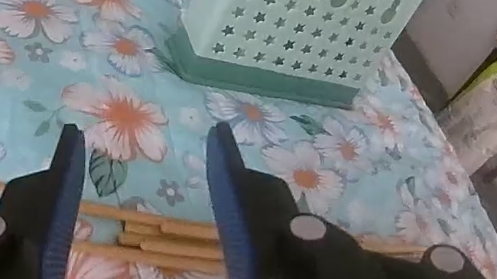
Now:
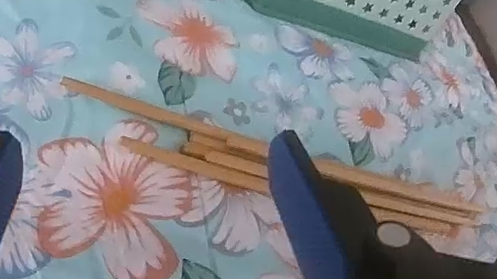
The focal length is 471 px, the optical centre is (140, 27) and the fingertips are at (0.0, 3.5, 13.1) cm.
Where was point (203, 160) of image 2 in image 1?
[139, 249]
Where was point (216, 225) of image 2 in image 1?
out of view
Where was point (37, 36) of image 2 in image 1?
out of view
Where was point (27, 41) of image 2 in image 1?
out of view
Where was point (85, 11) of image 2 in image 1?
[11, 107]
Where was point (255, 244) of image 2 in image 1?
out of view
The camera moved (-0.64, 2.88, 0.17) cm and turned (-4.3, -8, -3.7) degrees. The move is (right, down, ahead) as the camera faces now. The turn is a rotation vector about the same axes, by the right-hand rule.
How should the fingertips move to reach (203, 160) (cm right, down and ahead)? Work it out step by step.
Match in image 1: (139, 249)
Lens distortion: too large to triangulate
Estimated depth ≈ 21.2 cm
Right of the camera ≈ 3.0 cm
Down from the camera ≈ 6.2 cm
From the fingertips = (right, down, depth) − fingertips = (3.0, 6.2, 21.2) − (0.0, 3.5, 13.1) = (3.0, 2.7, 8.1) cm
If I closed now, would that point be between the fingertips? no
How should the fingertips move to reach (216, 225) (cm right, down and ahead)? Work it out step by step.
Match in image 1: out of view, so can't triangulate
Estimated depth ≈ 19.0 cm
Right of the camera ≈ 3.3 cm
Down from the camera ≈ 8.6 cm
From the fingertips = (right, down, depth) − fingertips = (3.3, 8.6, 19.0) − (0.0, 3.5, 13.1) = (3.3, 5.1, 5.9) cm
If I closed now, would that point be between the fingertips? no
